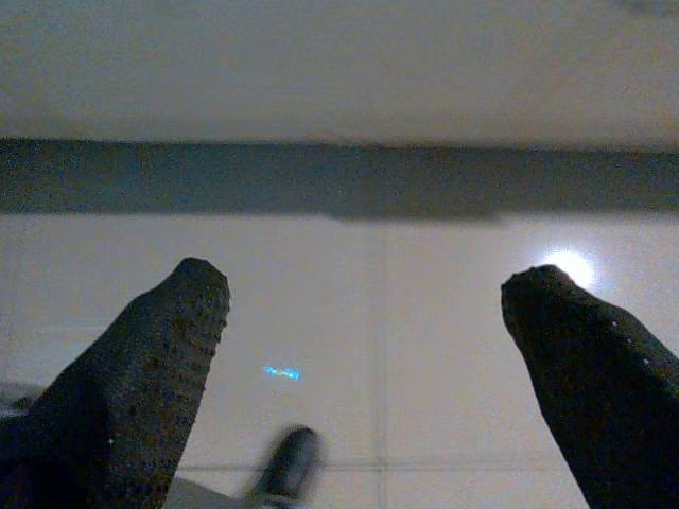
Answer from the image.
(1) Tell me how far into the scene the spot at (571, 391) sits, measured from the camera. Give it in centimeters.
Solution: I'd estimate 7.7 cm.
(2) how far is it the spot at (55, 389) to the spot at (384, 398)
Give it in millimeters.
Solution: Close to 592 mm.
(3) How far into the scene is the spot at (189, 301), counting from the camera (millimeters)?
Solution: Its depth is about 81 mm.
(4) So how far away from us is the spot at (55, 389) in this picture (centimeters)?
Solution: 6.0 cm or so.
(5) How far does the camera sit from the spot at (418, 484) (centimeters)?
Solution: The depth is 59.3 cm.
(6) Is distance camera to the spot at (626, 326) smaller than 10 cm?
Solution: yes
